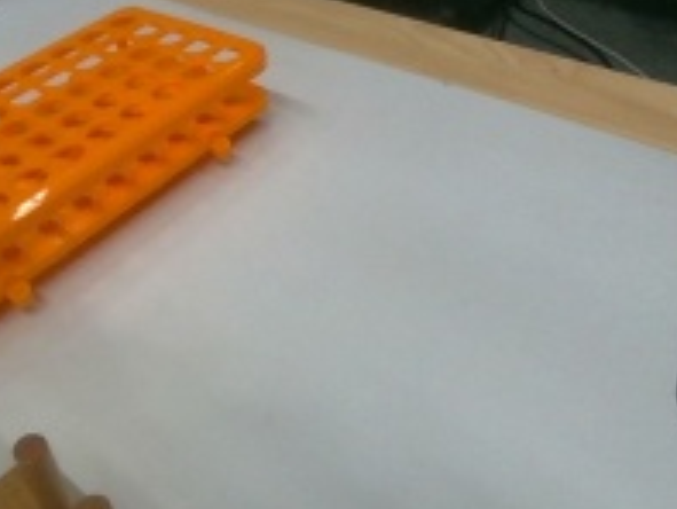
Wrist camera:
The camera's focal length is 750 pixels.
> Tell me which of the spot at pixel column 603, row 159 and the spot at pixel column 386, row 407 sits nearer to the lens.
spot at pixel column 386, row 407
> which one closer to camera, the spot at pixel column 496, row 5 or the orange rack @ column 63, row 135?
orange rack @ column 63, row 135
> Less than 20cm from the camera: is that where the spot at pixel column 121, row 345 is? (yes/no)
No.
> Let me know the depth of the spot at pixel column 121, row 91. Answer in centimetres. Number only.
38.1
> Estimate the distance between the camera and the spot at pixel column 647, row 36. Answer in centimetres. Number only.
177.9
